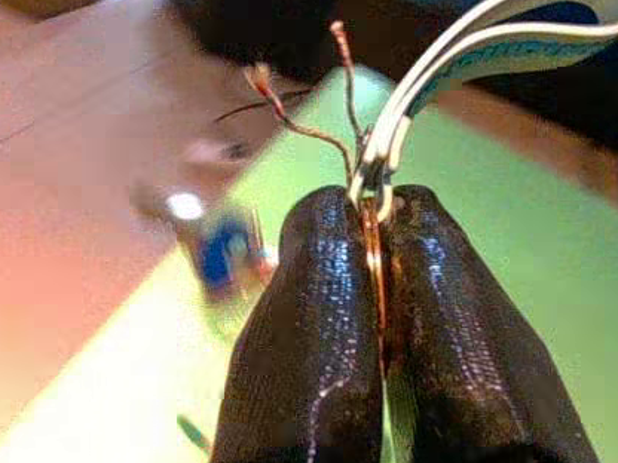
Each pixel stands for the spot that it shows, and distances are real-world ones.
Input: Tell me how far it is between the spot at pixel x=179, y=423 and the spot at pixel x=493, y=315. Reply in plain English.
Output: 23.4 cm
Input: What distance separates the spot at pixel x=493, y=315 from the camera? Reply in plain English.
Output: Around 6.7 cm.
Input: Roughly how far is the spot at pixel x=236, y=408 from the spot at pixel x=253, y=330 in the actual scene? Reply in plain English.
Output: It comes to 1.0 cm.
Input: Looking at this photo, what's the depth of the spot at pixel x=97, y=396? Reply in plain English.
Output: The depth is 27.2 cm.
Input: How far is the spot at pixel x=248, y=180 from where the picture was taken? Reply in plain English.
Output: Estimated at 41.0 cm.
